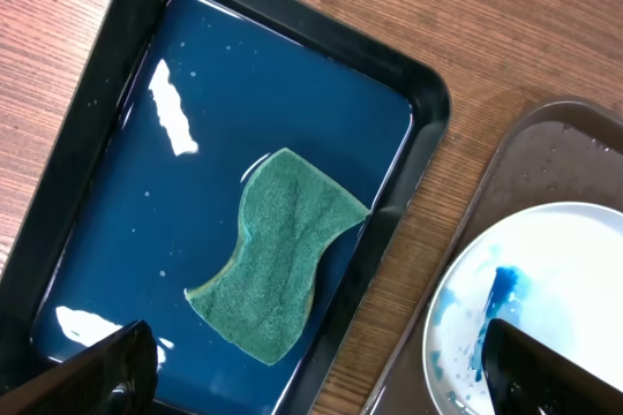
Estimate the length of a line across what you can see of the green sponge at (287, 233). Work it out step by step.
True size ~ 11.2 cm
Edges: (227, 339), (322, 173)
Size in the image = sqrt((322 - 227)**2 + (339 - 173)**2) = 191 px
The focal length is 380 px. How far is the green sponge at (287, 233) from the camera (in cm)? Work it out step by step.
Depth = focal length * true size / size in the image = 380 * 11.2 / 191 = 22.3 cm
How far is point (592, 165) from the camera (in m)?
0.258
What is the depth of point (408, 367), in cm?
26.4
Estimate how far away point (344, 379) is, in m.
0.264
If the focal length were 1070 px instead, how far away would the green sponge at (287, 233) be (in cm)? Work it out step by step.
Depth = focal length * true size / size in the image = 1070 * 11.2 / 191 = 62.7 cm
